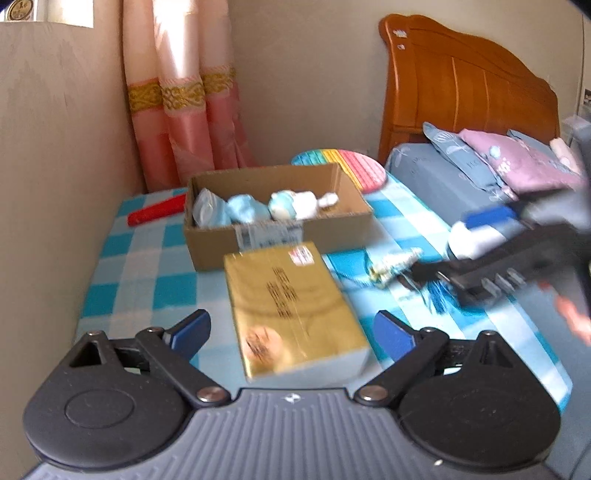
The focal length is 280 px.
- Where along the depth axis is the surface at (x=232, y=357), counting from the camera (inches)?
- 9.6 in
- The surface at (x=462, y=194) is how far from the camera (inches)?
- 29.6 in
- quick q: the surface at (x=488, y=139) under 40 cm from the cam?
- nope
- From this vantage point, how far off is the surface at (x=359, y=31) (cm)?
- 88.5 cm
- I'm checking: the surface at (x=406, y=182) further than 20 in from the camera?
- yep
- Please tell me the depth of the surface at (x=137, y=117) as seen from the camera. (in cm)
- 49.1 cm
